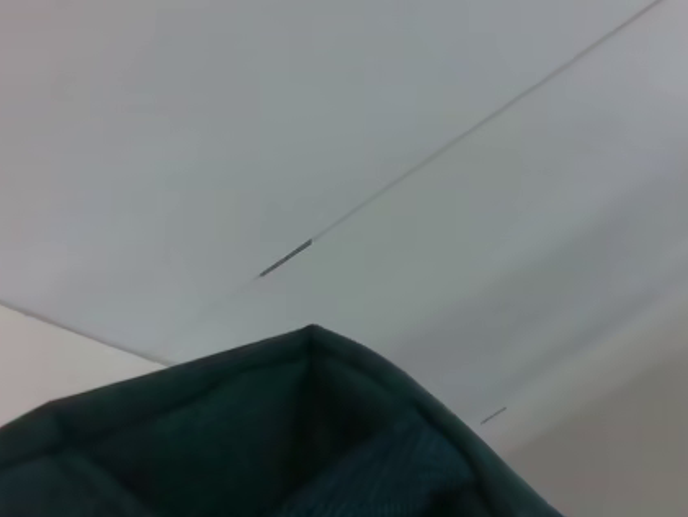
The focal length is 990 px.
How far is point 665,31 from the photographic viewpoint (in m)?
0.672

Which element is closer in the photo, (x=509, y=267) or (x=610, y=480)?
(x=509, y=267)

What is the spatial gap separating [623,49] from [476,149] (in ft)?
0.380

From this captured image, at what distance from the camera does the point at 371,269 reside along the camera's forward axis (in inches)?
30.10

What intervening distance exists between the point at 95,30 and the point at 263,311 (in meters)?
0.341

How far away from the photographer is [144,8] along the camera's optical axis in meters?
0.424

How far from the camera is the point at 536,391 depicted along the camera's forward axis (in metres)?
1.394

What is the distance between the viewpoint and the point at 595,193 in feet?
2.830

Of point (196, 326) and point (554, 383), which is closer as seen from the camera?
point (196, 326)

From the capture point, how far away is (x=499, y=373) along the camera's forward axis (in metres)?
1.207

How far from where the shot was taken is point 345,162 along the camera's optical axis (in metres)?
0.610

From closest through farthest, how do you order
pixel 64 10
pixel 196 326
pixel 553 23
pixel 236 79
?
pixel 64 10 → pixel 236 79 → pixel 553 23 → pixel 196 326

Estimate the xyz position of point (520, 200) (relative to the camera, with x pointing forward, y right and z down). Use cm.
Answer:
(79.3, 14.1, -4.6)

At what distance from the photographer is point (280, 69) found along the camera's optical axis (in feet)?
1.649

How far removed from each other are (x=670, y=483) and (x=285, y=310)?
1.123 metres

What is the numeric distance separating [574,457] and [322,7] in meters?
1.350

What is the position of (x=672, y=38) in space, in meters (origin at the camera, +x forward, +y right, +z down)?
(0.686, 0.225, -0.150)

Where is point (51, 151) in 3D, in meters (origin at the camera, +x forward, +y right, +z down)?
(0.472, -0.137, -0.050)

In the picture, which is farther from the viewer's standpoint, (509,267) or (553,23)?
(509,267)

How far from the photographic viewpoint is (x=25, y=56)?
415 millimetres

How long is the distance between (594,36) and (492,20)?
0.340 ft

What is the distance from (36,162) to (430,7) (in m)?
0.213

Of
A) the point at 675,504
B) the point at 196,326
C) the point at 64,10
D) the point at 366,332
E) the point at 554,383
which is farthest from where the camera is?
the point at 675,504
